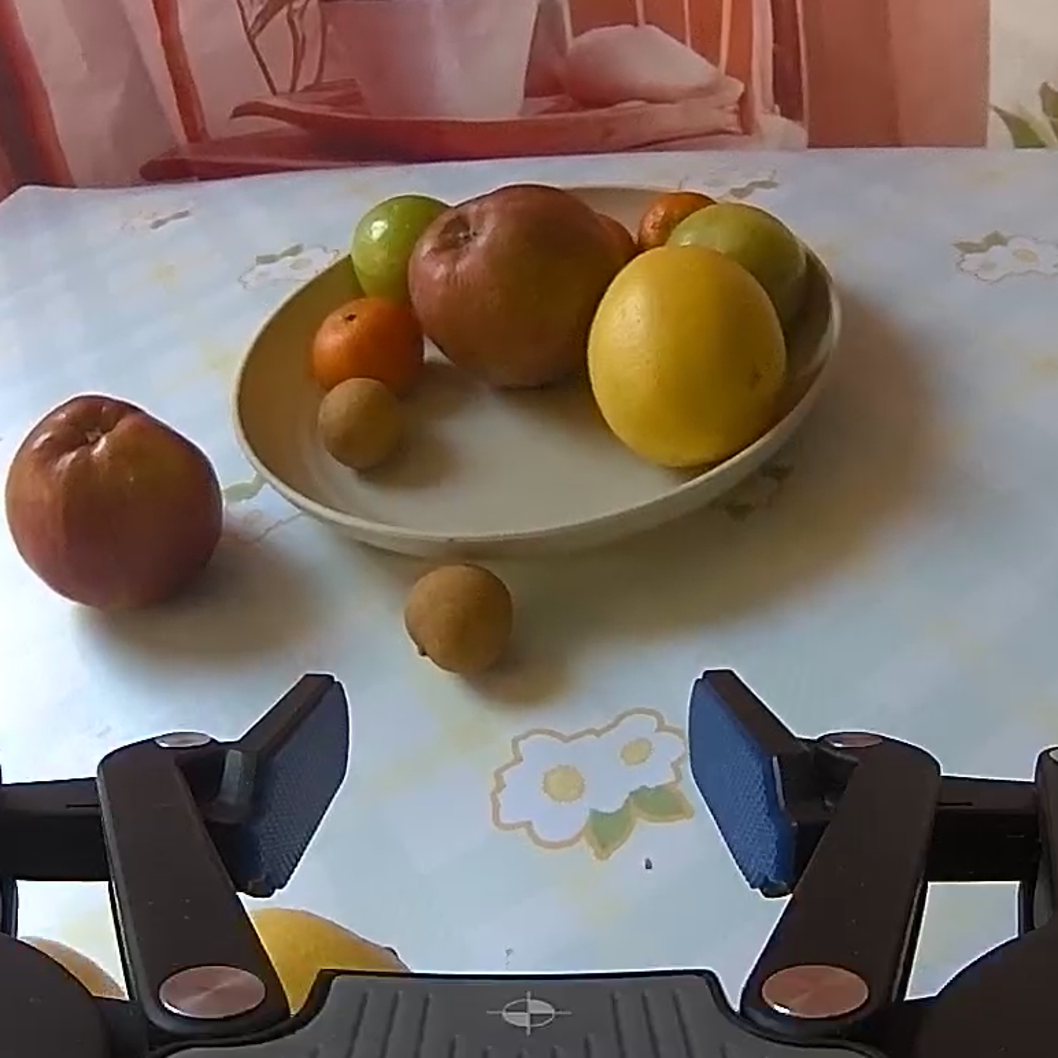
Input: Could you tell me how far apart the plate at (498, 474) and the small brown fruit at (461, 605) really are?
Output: approx 7 centimeters
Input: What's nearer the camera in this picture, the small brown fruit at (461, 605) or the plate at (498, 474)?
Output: The small brown fruit is closer.
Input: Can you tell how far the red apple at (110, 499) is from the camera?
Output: Depth: 27 centimeters.
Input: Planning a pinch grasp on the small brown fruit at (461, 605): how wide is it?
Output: Close to 3 centimeters.
